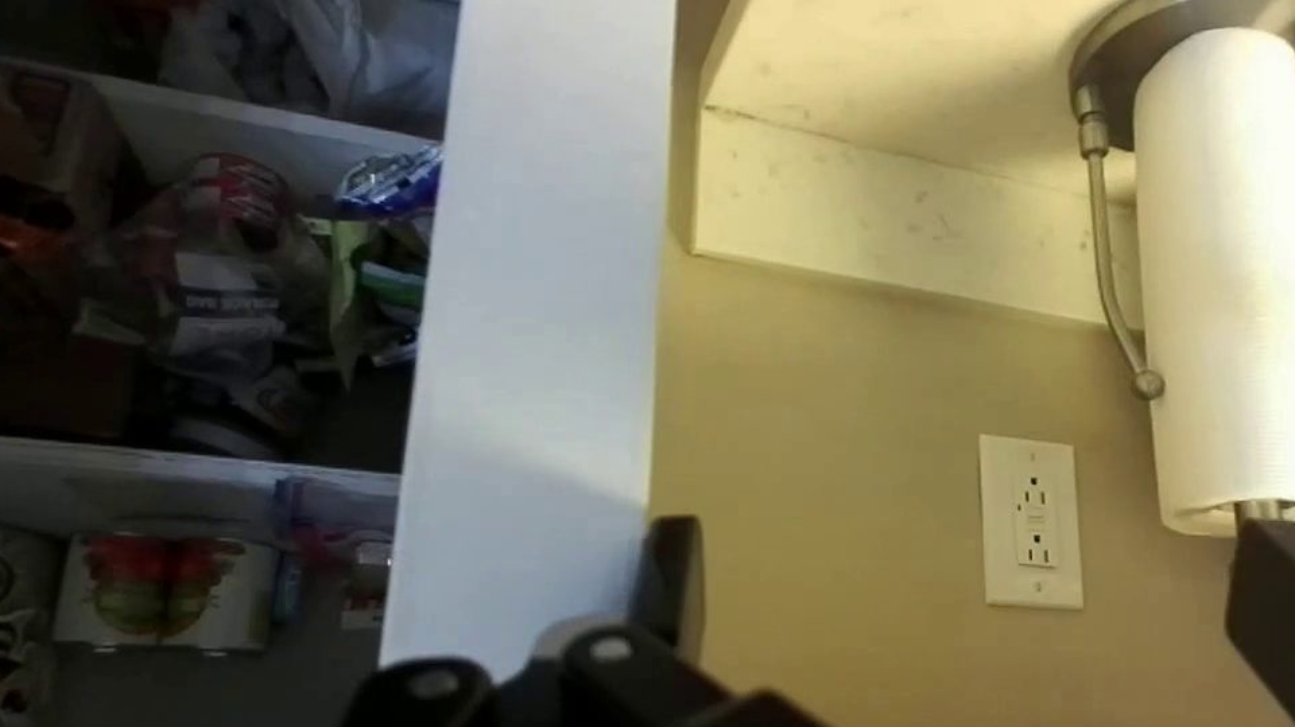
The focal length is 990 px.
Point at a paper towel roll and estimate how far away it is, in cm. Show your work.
Pixel: (1233, 265)
Edge pixels: (1199, 34), (1257, 498)
Span in pixels = sqrt((1257 - 1199)^2 + (498 - 34)^2) = 468 px
Real span ≈ 29.1 cm
Depth = focal length * real span / span in pixels = 990 * 29.1 / 468 = 61.6 cm
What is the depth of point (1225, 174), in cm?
58.9
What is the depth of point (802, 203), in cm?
74.5
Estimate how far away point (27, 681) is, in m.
1.14
